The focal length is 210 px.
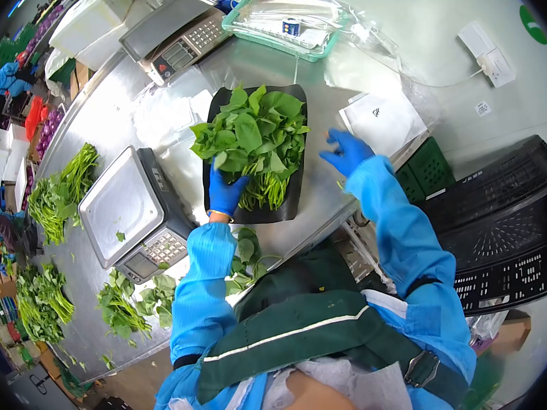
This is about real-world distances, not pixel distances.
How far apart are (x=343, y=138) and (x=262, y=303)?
13.63 inches

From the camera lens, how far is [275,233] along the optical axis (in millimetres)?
570

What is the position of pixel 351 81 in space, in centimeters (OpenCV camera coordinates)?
(23.9, -37.6, 52.7)

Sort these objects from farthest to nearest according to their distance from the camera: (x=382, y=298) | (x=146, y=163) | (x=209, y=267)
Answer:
1. (x=146, y=163)
2. (x=209, y=267)
3. (x=382, y=298)

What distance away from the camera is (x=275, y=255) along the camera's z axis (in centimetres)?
57.0

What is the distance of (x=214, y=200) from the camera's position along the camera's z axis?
43.2 cm

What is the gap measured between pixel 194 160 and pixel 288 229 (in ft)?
1.08

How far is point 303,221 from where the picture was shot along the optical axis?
0.56m

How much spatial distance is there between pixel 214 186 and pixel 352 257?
114.0cm

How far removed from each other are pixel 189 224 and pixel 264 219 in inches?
8.16

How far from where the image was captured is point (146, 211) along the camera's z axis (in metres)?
0.46

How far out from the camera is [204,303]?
32.1cm

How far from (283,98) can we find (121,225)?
0.54 meters

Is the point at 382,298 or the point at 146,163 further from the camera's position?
the point at 146,163

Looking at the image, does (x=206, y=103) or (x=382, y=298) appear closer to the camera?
(x=382, y=298)

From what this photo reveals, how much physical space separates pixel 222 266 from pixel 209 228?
0.08m

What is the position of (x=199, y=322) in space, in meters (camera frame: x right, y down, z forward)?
(-0.124, 0.198, 0.298)

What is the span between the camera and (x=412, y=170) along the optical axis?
654 mm

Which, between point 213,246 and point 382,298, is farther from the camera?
point 213,246

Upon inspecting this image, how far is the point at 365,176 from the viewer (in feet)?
1.04

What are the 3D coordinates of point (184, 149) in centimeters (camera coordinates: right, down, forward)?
(-26.0, -16.3, 56.1)

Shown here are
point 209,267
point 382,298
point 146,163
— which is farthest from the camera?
point 146,163

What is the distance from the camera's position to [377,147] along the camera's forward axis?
0.54 m
